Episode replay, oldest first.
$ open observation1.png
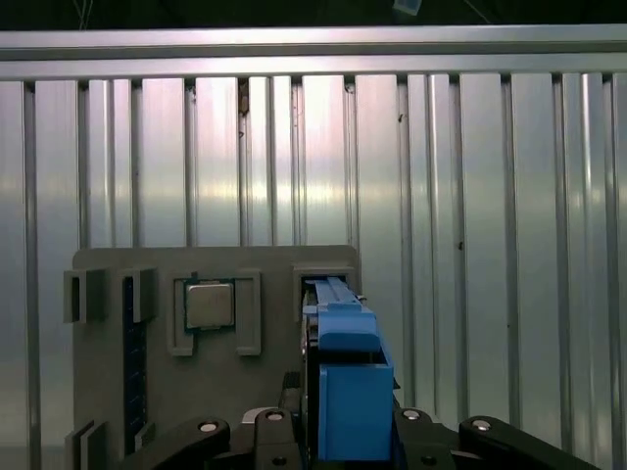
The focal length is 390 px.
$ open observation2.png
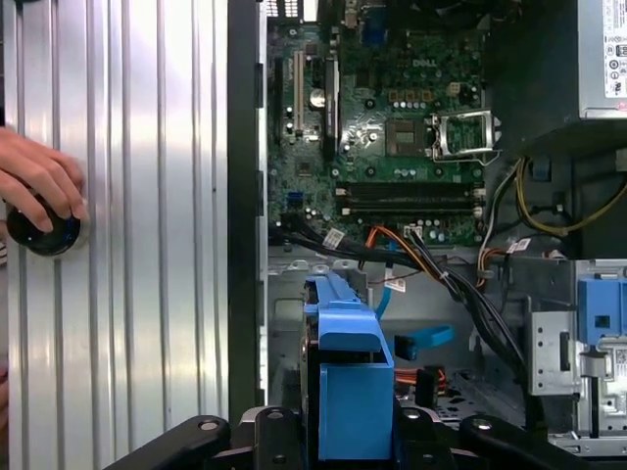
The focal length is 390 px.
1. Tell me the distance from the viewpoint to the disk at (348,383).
11.0 centimetres.
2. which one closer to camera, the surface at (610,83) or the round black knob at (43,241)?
The surface at (610,83).
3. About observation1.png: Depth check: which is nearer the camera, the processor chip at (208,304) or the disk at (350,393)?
The disk.
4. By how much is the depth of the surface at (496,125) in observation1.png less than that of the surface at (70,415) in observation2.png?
14.0 centimetres.
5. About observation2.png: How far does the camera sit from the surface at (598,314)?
27.2 centimetres.
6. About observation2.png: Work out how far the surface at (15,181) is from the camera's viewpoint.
36.5 centimetres.
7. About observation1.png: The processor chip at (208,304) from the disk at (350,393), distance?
18.1 centimetres.
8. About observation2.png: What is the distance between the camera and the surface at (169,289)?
43.9 centimetres.
